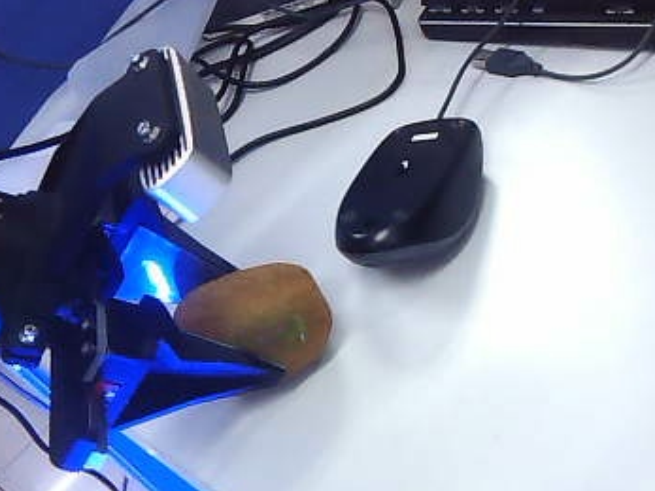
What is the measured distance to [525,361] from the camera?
0.362 m

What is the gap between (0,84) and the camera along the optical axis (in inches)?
24.74

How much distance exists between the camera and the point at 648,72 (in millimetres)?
459

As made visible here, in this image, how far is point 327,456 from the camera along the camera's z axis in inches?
14.50

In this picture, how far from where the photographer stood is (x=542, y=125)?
1.515 ft

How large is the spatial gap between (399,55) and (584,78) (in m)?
0.130

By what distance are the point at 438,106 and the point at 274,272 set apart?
0.179 meters

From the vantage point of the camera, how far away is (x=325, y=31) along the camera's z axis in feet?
2.003

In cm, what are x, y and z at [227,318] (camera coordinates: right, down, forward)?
(-4.3, 3.1, 37.1)

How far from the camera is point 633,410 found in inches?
12.91

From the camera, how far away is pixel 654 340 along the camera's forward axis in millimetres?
346

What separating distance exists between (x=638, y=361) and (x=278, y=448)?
16.1 cm

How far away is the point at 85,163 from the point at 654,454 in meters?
0.235

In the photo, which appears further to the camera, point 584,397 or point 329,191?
point 329,191

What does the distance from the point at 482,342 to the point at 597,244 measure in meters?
0.073

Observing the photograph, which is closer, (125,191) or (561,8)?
(125,191)

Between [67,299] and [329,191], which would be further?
[329,191]

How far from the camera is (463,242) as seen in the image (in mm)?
425

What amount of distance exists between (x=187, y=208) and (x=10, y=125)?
1.285 ft

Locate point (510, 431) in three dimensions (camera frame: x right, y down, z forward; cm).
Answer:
(7.5, 7.6, 34.2)

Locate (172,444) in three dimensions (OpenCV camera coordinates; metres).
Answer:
(-0.072, 0.093, 0.406)

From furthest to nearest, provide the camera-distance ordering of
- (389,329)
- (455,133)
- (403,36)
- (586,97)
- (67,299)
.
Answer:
(403,36) > (586,97) > (455,133) > (389,329) > (67,299)

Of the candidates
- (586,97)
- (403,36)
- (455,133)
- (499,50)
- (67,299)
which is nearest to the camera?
(67,299)
